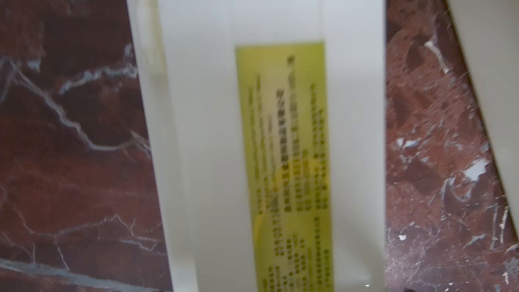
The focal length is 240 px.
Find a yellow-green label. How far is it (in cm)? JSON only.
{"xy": [280, 71], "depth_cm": 8.1}
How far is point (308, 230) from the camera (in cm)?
9.0
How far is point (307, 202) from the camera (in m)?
0.088
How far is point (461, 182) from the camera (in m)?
0.197
